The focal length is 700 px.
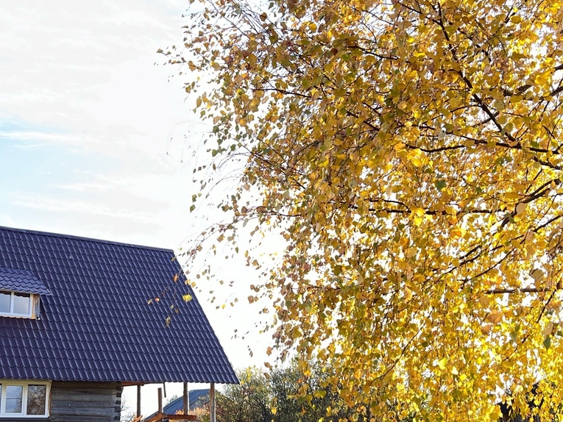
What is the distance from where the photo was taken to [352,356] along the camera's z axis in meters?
4.51

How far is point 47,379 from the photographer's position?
16.3 meters

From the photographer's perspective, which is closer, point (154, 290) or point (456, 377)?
point (456, 377)

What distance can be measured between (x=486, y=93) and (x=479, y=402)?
101 inches

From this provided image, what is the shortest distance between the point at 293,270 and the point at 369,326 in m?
1.06

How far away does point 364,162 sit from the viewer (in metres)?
3.74

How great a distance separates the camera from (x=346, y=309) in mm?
4066

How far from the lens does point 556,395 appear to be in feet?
20.4

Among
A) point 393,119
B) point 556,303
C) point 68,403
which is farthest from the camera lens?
point 68,403

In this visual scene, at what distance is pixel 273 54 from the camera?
430 cm

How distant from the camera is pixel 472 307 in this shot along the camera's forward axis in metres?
4.06

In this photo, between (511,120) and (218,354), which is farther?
(218,354)

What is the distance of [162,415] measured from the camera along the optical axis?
18841mm

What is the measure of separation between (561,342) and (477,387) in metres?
1.38

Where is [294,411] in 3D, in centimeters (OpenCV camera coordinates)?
(46, 710, 2429)

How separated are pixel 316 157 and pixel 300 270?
126 cm

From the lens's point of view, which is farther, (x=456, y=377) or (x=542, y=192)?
(x=456, y=377)

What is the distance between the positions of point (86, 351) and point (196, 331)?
3558mm

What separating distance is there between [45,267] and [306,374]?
53.5 feet

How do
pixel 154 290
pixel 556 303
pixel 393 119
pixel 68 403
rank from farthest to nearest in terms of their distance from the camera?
pixel 154 290
pixel 68 403
pixel 556 303
pixel 393 119

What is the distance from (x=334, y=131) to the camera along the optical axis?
3.84m

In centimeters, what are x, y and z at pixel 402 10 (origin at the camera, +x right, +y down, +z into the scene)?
(69, -115, 416)

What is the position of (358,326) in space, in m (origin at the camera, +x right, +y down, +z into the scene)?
(0.43, 0.65, 3.89)
